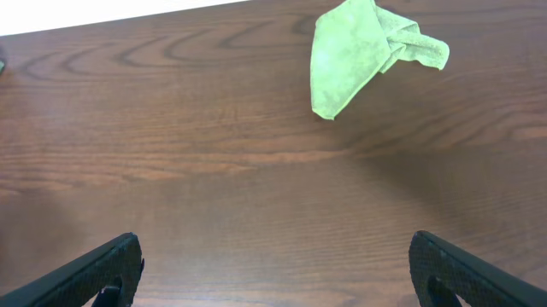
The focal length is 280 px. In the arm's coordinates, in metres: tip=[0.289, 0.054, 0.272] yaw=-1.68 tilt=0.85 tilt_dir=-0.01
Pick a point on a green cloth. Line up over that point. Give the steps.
Green cloth: pixel (365, 37)
Spot straight below the gripper: (295, 268)
Offset right in the image ≈ 0.117 m
Offset up in the image ≈ 0.330 m
Image right, in the arm's axes = (cos(yaw), sin(yaw)) = (cos(-1.68), sin(-1.68)) = (-0.109, -0.994)
Image up, in the arm's axes = (-sin(yaw), cos(yaw)) = (0.994, -0.109)
Move = offset right × image right + offset up × image up = 0.117 × (-0.109, -0.994) + 0.330 × (0.994, -0.109) = (0.315, -0.152) m
New position = tip + move = (0.289, 0.054) + (0.315, -0.152) = (0.604, -0.098) m
Length of the move = √(0.315² + (-0.152)²) = 0.350 m
Lined up to begin with (within 0.02 m)? 0.350 ≥ 0.02, so no
